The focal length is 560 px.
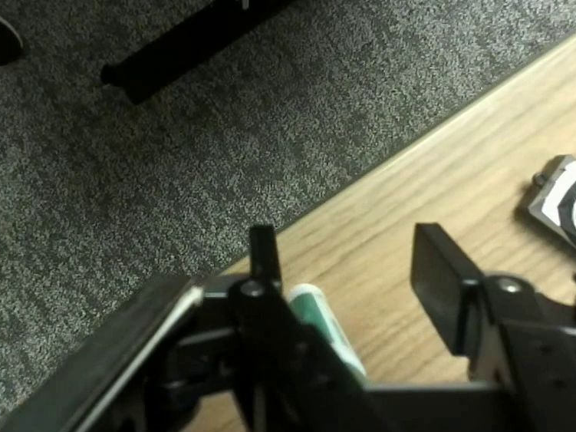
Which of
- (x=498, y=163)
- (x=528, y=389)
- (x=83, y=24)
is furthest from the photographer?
(x=83, y=24)

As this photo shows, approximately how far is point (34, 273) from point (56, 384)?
0.959m

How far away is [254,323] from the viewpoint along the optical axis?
4.22 inches

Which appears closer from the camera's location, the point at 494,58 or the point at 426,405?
the point at 426,405

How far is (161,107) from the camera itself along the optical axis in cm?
94.7

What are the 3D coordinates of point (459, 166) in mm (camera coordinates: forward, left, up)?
(248, -74, 22)

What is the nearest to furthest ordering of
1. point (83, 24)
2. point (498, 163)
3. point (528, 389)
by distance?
point (528, 389)
point (498, 163)
point (83, 24)

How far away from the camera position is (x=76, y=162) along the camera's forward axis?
95.0cm

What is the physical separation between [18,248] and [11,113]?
9.24 inches

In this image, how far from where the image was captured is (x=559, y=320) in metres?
0.123

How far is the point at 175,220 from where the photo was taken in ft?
3.139

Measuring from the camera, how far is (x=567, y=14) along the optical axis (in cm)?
95.4

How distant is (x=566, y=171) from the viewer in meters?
0.232

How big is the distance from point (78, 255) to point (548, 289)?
0.930 meters

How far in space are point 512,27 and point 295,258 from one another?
0.861 meters

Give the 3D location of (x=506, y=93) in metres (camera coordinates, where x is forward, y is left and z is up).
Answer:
(0.247, -0.094, 0.053)

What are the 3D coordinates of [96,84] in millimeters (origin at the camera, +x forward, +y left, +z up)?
(943, 329, 225)

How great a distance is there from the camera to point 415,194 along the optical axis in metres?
0.248

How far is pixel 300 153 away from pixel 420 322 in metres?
0.719

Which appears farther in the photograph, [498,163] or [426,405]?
[498,163]

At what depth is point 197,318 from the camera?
120 mm

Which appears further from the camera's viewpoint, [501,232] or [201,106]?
[201,106]
